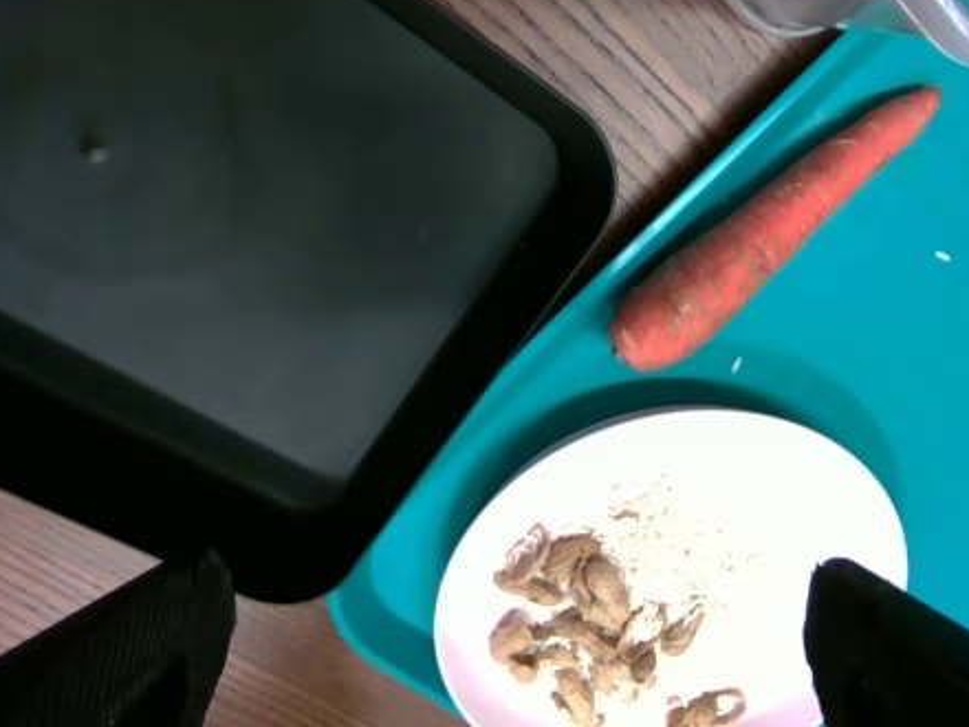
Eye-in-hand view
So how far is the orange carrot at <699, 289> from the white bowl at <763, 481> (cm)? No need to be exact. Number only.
9
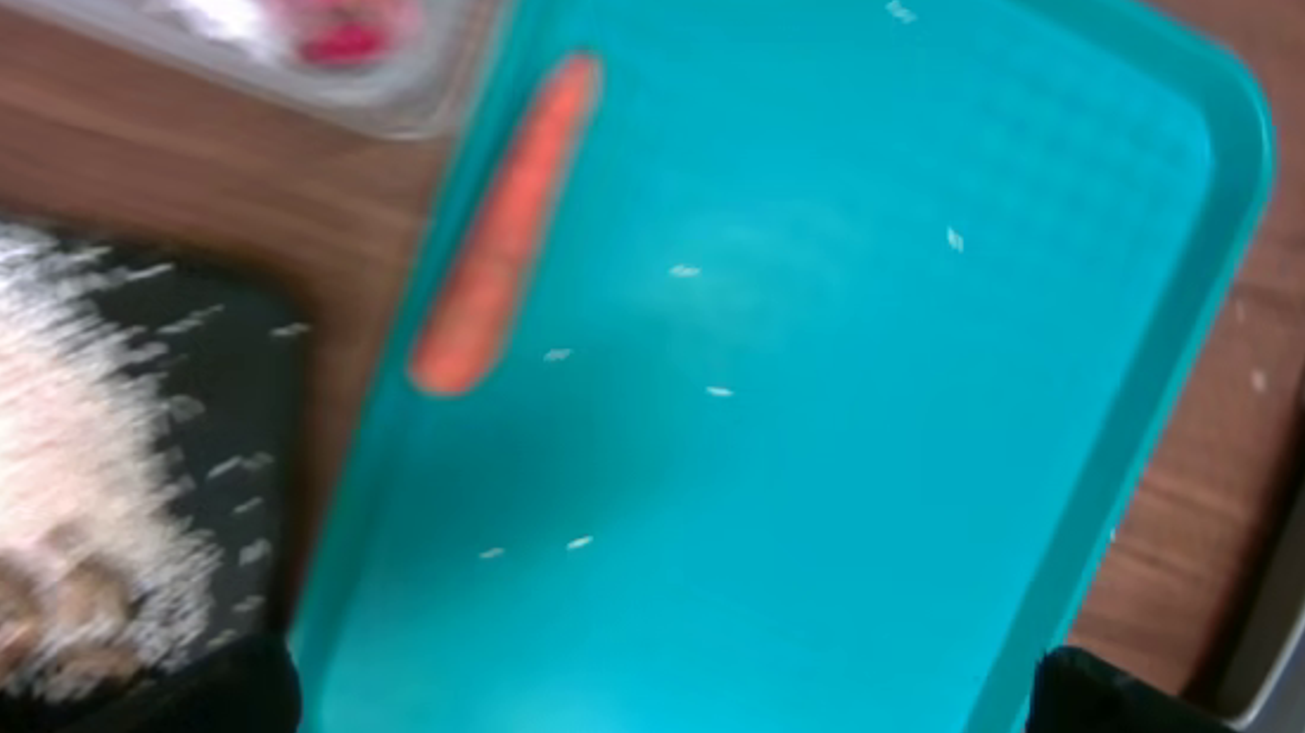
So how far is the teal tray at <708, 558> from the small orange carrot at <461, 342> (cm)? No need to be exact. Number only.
13
